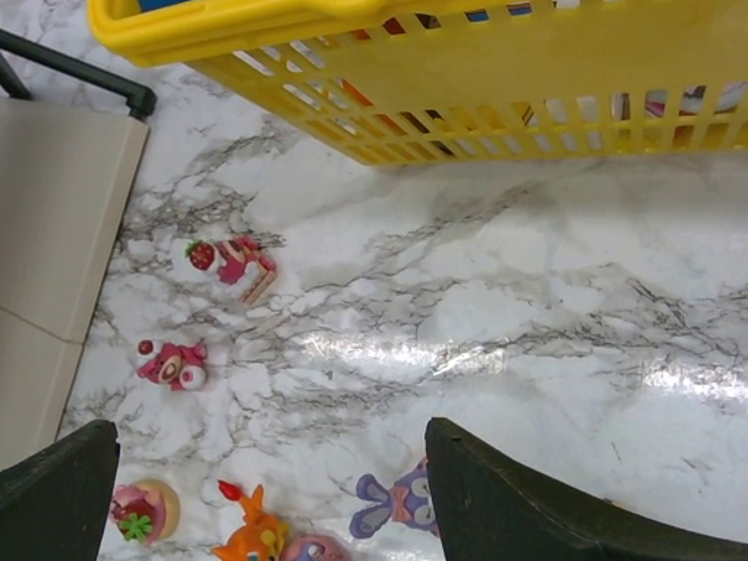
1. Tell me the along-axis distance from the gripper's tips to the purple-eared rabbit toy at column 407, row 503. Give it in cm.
About 7.8 centimeters along the axis.
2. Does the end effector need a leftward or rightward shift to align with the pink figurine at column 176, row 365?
It's left for the pink figurine at column 176, row 365.
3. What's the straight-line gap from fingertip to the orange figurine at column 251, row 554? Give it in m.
Estimated at 0.288 meters.
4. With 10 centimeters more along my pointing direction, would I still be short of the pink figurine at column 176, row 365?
Yes
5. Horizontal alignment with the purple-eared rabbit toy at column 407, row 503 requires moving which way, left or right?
right
